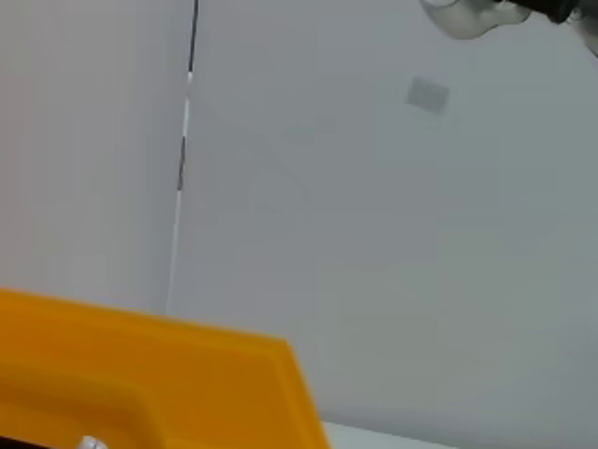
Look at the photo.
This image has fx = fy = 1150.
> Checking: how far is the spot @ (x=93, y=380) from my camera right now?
about 44.9 centimeters
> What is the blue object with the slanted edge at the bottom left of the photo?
It's orange, not blue; exactly what it is isn't clear.
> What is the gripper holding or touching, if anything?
Can't tell; no clear grip is visible.
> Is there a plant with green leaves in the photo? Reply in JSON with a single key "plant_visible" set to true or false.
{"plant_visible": false}
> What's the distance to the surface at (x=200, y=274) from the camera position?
about 94.3 centimeters
